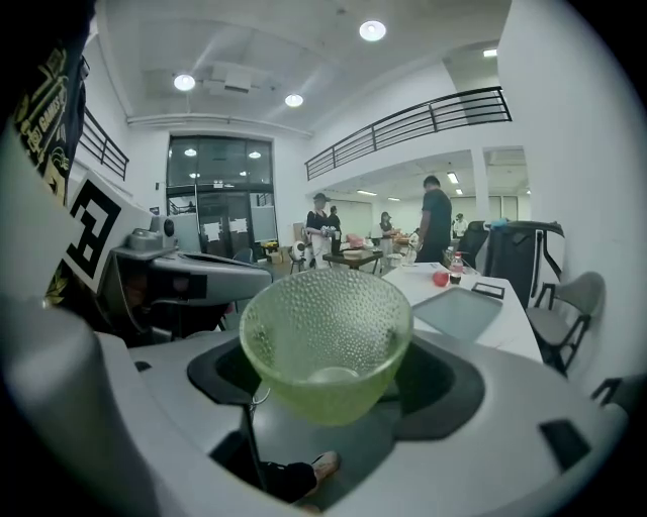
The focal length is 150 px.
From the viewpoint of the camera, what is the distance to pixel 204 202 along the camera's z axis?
3804 millimetres

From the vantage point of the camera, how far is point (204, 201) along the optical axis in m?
3.802

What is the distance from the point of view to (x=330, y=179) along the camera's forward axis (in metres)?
4.657

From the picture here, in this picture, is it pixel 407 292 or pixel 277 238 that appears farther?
pixel 277 238

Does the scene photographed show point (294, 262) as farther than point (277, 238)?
No

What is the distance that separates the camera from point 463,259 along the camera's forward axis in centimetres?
163.5

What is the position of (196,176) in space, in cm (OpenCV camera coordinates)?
(-404.4, -244.8, 349.2)

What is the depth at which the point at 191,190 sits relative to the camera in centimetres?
346.1

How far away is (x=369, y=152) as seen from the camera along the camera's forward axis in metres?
3.387

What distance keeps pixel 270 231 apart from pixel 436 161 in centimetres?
540.8

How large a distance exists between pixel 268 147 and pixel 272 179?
1292mm

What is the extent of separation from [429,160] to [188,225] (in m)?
6.428

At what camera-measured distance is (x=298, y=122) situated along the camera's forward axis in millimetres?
4426

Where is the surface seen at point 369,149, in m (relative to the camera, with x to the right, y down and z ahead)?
(1.083, -2.792, 3.472)

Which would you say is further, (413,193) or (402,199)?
(402,199)

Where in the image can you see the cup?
[326,338]

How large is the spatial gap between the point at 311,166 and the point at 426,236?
5297 millimetres

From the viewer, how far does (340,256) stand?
74.38 inches
